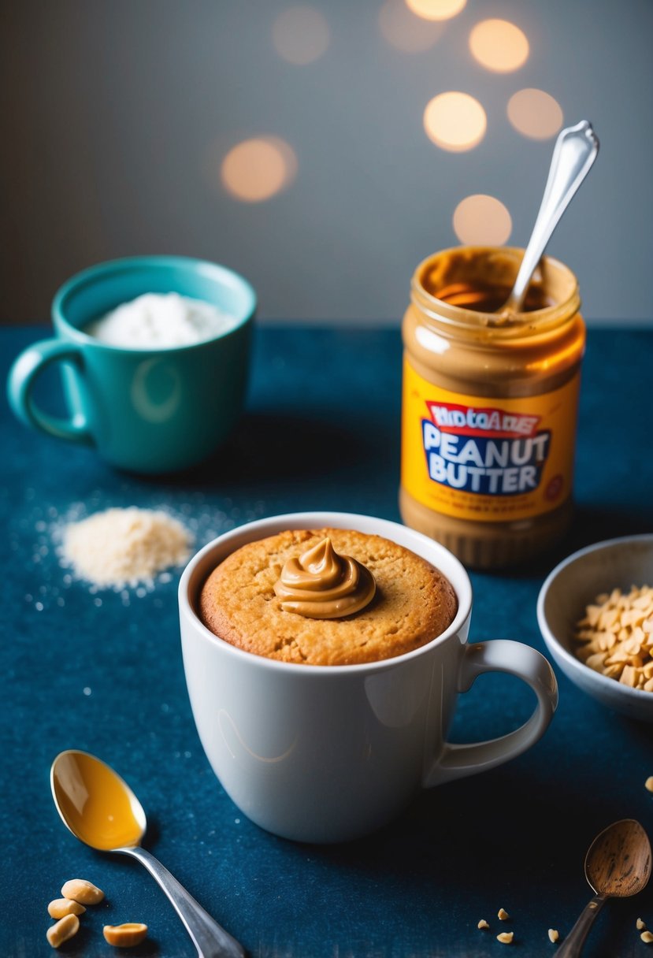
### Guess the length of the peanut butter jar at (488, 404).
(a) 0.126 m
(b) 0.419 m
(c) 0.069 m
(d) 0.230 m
a

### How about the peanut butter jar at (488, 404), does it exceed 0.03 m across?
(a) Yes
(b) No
a

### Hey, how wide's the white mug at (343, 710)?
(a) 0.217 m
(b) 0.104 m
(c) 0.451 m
b

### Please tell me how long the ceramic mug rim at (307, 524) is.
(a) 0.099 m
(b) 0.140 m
a

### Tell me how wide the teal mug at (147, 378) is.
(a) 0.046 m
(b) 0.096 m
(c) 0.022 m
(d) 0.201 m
b

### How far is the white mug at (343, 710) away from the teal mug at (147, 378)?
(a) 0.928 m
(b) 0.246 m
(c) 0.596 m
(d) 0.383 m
b

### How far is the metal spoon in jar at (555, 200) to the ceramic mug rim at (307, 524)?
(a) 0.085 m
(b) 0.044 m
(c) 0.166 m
c

